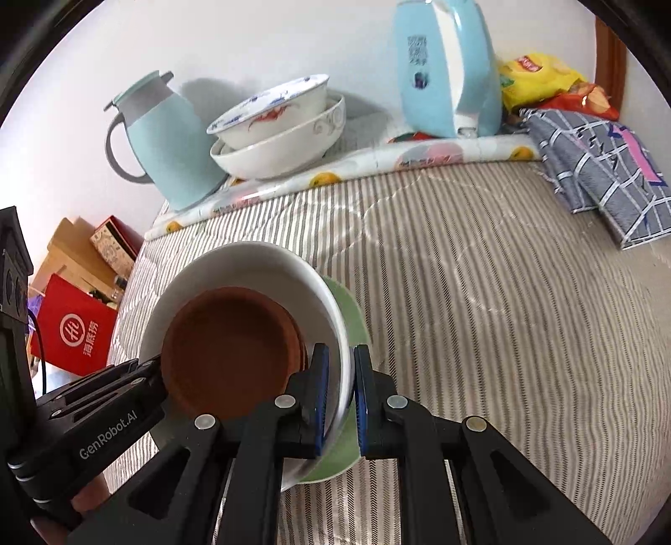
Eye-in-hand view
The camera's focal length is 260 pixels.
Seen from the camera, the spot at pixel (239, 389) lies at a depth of 11 cm.
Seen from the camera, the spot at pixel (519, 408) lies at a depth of 13 cm.
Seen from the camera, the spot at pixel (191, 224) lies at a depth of 33 cm.
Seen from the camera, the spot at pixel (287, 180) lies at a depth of 29 cm.
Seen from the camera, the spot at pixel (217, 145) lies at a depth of 30 cm.
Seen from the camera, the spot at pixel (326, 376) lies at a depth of 9 cm.
